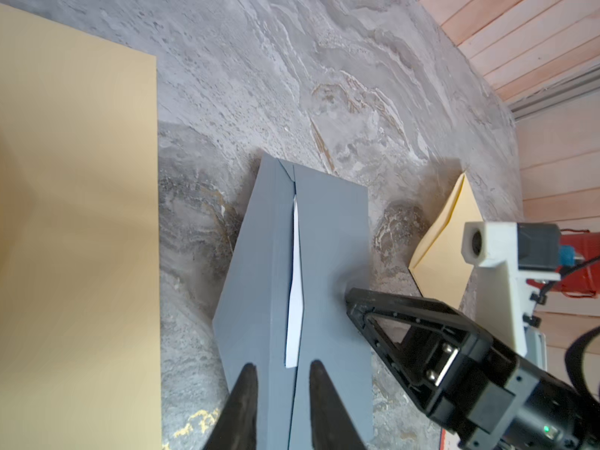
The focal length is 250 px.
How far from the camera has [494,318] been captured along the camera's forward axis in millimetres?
189

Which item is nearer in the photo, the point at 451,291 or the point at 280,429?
the point at 280,429

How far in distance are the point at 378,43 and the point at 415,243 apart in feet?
0.748

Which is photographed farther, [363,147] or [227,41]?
[363,147]

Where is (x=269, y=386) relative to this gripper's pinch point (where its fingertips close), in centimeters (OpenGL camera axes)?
(-1.6, -5.2, -7.7)

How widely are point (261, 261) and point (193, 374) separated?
7.7 cm

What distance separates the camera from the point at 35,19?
0.122 metres

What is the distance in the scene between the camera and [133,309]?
13.1cm

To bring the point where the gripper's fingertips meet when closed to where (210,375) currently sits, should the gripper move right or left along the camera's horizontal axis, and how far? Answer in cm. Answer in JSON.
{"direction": "left", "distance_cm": 5.0}

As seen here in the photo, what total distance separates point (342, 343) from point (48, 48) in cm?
26.1

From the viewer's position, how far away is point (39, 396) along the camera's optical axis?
0.105 meters

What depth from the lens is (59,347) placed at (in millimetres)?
111

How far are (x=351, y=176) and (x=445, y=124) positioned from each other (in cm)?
24.0

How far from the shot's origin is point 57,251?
4.53 inches

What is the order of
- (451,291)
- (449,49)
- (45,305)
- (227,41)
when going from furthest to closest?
(449,49)
(451,291)
(227,41)
(45,305)

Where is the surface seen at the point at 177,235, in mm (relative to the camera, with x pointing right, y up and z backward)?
(-75, -6, -150)

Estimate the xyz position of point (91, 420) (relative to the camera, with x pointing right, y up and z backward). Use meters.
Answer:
(-0.102, -0.089, -0.115)

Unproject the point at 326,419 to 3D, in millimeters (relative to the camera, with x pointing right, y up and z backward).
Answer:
(7, -47, -66)

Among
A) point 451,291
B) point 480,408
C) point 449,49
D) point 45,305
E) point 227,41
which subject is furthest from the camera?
point 449,49

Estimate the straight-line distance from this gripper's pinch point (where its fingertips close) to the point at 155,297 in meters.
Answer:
0.089

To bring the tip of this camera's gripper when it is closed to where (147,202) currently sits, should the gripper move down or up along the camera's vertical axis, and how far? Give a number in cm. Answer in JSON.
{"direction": "up", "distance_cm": 6.4}

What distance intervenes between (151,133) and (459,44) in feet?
1.834

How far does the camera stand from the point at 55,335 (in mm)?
111

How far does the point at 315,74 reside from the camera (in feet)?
0.786

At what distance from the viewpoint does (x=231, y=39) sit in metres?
0.190

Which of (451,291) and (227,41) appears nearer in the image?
(227,41)
